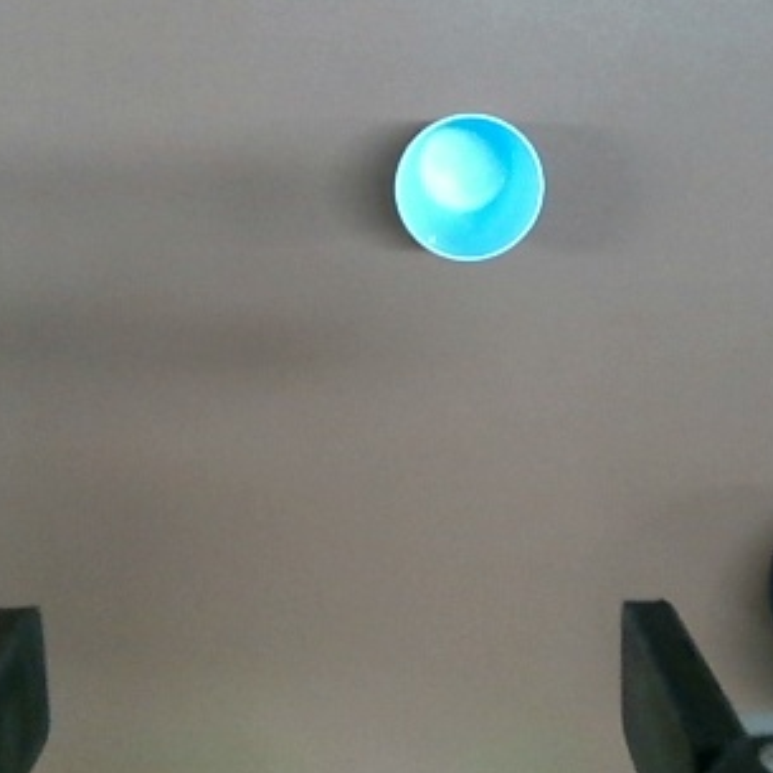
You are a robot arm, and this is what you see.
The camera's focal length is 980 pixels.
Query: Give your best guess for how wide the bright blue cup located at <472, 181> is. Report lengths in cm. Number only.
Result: 8.3
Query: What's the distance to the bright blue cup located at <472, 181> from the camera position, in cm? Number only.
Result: 57.4
